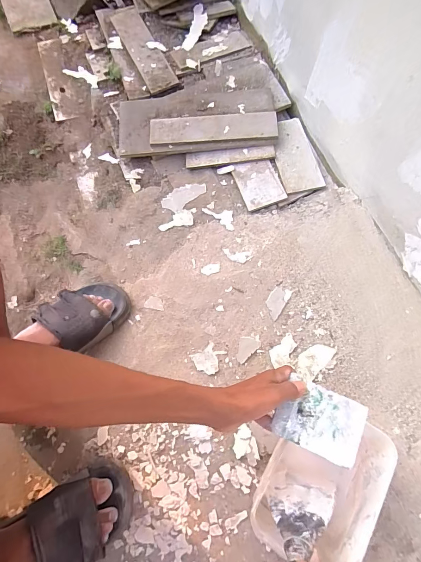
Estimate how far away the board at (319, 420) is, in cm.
40.1
